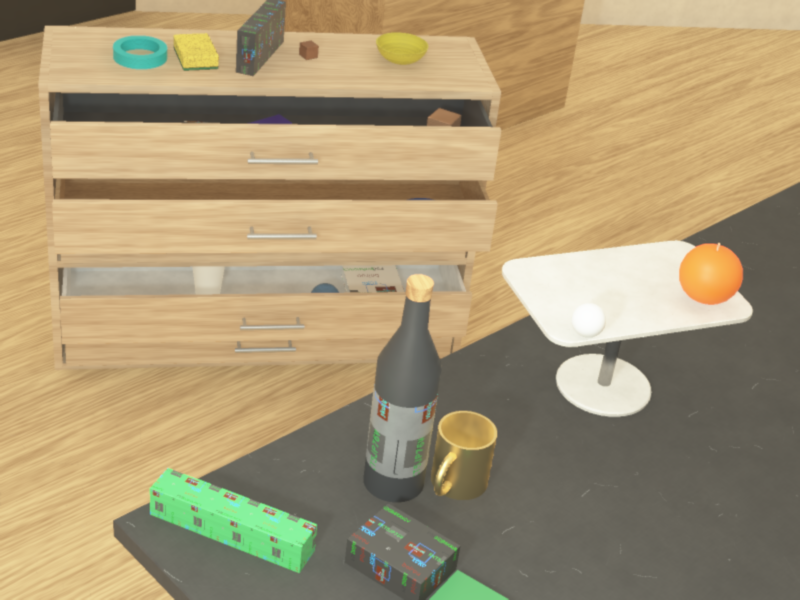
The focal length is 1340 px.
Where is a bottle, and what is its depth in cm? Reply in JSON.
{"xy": [404, 402], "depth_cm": 154.6}
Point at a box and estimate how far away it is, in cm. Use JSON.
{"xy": [402, 554], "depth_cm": 151.1}
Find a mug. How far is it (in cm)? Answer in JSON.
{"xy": [459, 463], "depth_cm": 161.8}
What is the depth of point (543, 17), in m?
3.910
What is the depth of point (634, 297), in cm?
175.6
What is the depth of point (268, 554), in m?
1.529
